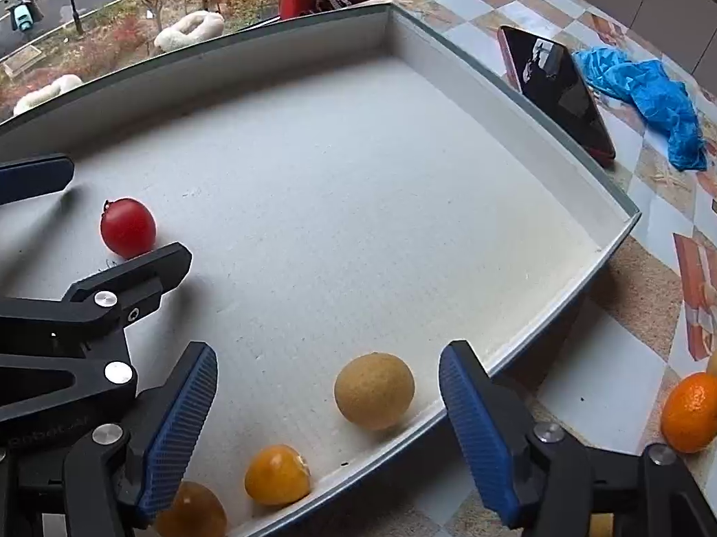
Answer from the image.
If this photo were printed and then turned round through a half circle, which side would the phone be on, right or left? left
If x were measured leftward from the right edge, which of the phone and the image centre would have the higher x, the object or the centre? the centre
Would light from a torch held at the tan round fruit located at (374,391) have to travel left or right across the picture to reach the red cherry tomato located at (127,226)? left
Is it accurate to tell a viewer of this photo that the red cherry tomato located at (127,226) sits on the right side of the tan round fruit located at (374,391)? no
